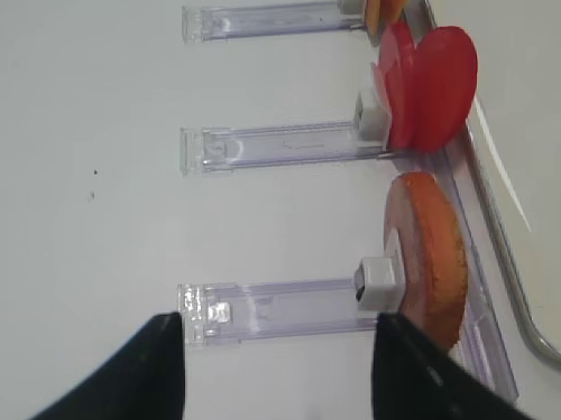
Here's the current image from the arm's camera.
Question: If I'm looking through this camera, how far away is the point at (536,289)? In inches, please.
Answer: 13.3 in.

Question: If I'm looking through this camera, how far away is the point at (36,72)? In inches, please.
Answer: 17.6 in.

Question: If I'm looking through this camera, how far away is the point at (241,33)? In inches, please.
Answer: 18.3 in.

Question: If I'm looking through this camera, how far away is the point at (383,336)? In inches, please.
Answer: 4.2 in.

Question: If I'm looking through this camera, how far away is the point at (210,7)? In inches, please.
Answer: 19.1 in.

